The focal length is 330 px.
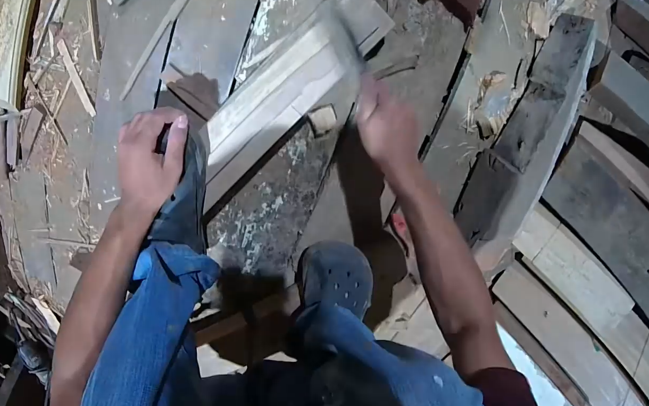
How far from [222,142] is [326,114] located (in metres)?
0.157

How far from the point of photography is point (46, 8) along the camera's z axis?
0.300 metres

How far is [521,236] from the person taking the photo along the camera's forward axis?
24.42 inches

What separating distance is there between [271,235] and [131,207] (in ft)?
0.952

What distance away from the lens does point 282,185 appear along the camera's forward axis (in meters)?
0.523

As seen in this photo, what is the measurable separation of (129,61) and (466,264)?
1.720ft

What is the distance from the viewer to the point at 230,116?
1.318 feet

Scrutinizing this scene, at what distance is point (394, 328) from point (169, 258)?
585mm

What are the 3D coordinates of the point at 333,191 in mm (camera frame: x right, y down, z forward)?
(15, -18, 544)

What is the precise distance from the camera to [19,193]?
0.455 m

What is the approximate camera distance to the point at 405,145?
38.3 centimetres

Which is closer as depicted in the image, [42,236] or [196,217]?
[196,217]

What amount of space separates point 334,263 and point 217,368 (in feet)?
0.981

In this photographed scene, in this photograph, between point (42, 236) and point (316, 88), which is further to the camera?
point (42, 236)

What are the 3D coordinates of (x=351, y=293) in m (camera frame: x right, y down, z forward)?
(0.047, 0.149, 0.523)

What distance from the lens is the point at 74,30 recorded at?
334 mm

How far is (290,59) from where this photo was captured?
15.03 inches

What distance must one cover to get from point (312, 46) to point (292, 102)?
79 millimetres

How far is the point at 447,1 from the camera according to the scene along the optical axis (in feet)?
1.289

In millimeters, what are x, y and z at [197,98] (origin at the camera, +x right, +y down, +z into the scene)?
(-179, -149, 425)
